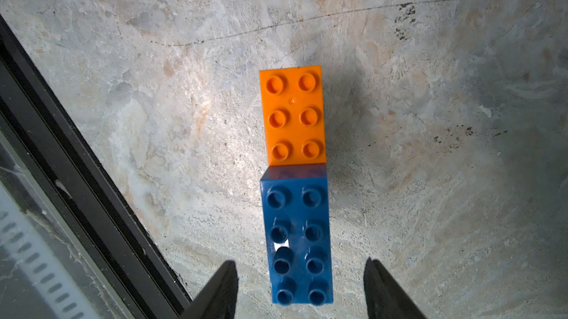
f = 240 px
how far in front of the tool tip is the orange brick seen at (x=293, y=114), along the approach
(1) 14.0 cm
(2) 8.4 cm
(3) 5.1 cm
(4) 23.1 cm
3
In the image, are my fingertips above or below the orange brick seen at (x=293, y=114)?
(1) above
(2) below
2
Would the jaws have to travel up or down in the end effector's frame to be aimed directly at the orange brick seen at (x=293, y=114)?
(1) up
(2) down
1
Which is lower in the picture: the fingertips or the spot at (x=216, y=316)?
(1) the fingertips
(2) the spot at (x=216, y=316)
2
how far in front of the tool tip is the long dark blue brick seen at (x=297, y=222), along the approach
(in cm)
2.0 cm
